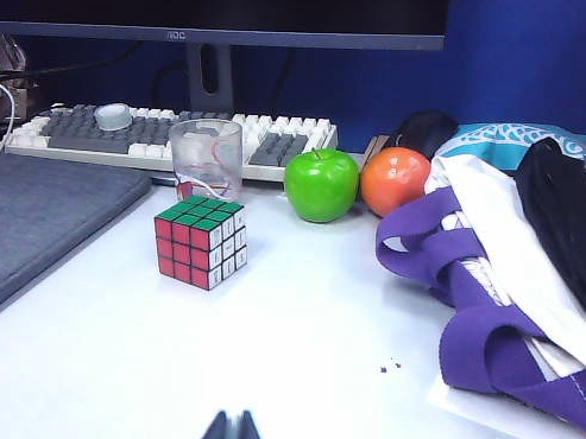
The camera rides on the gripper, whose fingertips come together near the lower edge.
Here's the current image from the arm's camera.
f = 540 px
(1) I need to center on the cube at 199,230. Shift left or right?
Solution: Left.
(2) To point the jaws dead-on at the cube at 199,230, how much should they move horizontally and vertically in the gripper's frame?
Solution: Left 6.5 cm / down 15.9 cm.
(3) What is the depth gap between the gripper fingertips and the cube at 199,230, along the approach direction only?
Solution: 29.8 cm.
